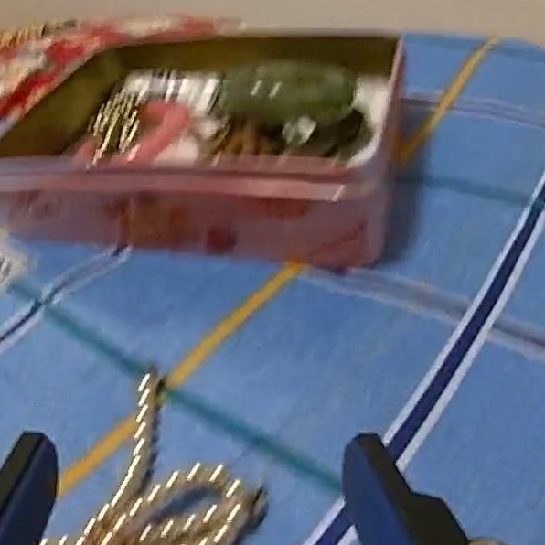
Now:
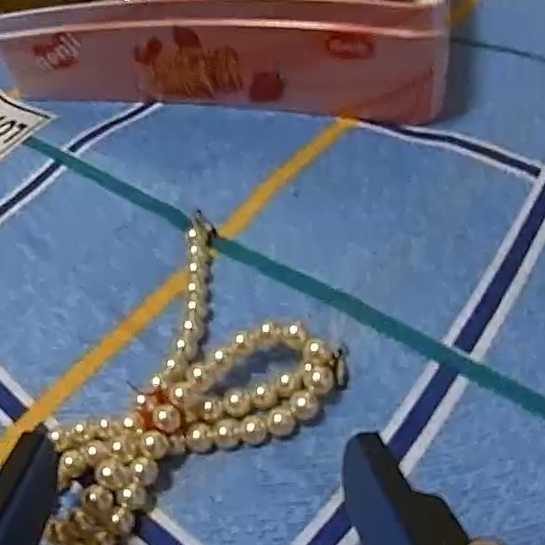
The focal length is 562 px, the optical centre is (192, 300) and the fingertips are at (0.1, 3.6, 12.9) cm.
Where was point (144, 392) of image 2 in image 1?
[95, 517]
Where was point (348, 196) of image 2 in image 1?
[283, 346]
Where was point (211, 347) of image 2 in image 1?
[152, 482]
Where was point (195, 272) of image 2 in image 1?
[145, 415]
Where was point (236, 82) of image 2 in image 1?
[195, 234]
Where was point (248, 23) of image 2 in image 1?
[200, 189]
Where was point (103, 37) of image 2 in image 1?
[77, 195]
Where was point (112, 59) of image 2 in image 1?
[86, 212]
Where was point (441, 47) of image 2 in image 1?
[374, 199]
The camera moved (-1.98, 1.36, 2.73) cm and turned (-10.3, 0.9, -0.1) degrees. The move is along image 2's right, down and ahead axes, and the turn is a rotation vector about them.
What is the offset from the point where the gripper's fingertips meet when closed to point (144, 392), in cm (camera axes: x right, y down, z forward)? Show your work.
In image 1: (95, 517)
Lens distortion: too large to triangulate
Depth by eye ≈ 13.3 cm
Right of the camera = (x − centre x) × depth ÷ focal length = (144 − 192) × 13.3 ÷ 562 = -1.1 cm
Down from the camera = (y − centre y) × depth ÷ focal length = (392 − 300) × 13.3 ÷ 562 = 2.2 cm
Offset = (right, down, depth) − fingertips = (-1.1, 2.2, 13.3) − (0.1, 3.6, 12.9) = (-1.2, -1.4, 0.4) cm
Between the fingers? maybe
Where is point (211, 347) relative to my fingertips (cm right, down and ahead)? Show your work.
In image 1: (152, 482)
Lens distortion: small
Corrected for the turn = (152, 482) rotated by (10.3, -0.9, 0.1) degrees = (145, 376)
Parallax in x = 145 − 211 = -66 px
Pixels from centre = 145 − 192 = -47 px
Depth = (focal length × move right − pixels from centre × move ahead) ÷ parallax = (562 × (-1.98) − (-47) × 2.73) ÷ (-66) = (-1112.76 − (-128.31)) ÷ (-66) = -984.45 ÷ (-66) = 14.9 cm
Right of the camera = (x − centre x) × depth ÷ focal length = (211 − 192) × 14.9 ÷ 562 = 0.5 cm
Down from the camera = (y − centre y) × depth ÷ focal length = (347 − 300) × 14.9 ÷ 562 = 1.2 cm
Offset = (right, down, depth) − fingertips = (0.5, 1.2, 14.9) − (0.1, 3.6, 12.9) = (0.4, -2.4, 2.0) cm
Between the fingers? no
